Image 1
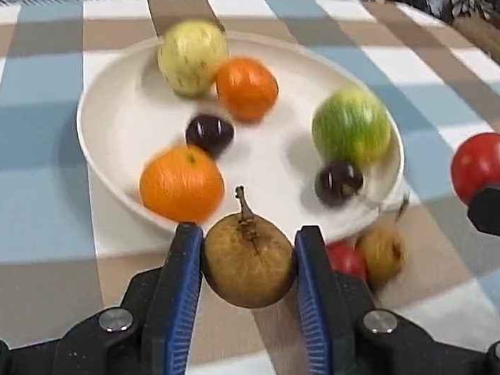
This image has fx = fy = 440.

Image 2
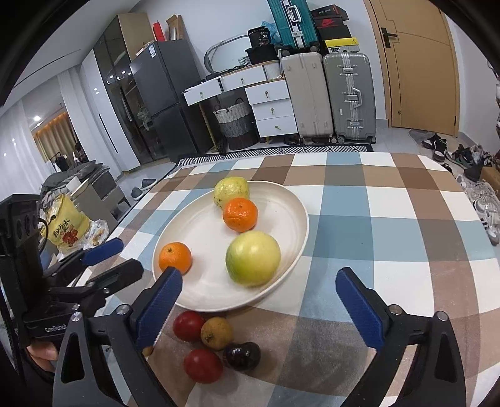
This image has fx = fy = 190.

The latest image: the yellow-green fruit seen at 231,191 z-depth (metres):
0.27
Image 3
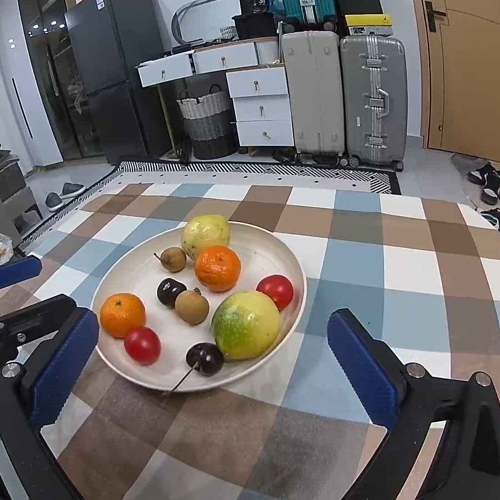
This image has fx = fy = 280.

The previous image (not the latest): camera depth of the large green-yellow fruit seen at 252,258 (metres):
0.17
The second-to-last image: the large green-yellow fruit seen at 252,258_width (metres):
0.06
